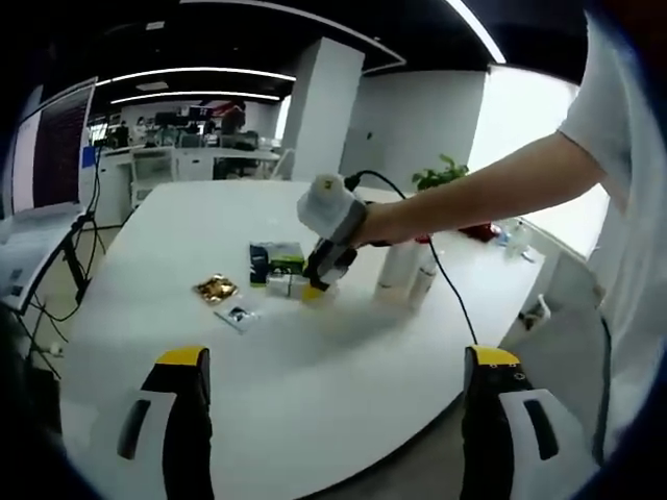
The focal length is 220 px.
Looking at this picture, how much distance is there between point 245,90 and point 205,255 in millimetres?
6049

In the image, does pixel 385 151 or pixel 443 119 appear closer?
pixel 443 119

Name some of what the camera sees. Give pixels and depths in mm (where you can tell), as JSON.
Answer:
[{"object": "dark pouch", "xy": [257, 263], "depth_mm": 424}, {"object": "gold packet", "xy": [216, 289], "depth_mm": 329}, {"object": "small clear bag", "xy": [238, 317]}, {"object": "black cable", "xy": [454, 294]}, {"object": "white table", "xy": [314, 384], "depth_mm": 228}]

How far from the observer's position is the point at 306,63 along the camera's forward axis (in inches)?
89.76

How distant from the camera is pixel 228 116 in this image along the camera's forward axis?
10.943 ft

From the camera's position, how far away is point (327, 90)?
7.999 feet

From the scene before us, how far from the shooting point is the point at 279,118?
4.970 metres

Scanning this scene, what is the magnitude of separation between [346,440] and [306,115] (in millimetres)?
3104

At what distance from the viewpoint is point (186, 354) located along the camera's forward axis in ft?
0.259

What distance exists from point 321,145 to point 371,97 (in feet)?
4.905

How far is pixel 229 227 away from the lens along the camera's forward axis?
0.541m

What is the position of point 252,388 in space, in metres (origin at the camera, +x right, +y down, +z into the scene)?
(-0.098, 0.158, 0.204)

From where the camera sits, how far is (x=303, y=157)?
2826 millimetres

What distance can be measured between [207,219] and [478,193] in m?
0.640

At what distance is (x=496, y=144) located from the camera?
1819 millimetres

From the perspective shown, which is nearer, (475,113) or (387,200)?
(387,200)

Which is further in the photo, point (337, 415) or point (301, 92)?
point (301, 92)

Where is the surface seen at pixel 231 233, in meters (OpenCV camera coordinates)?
(-0.268, -0.041, 0.512)
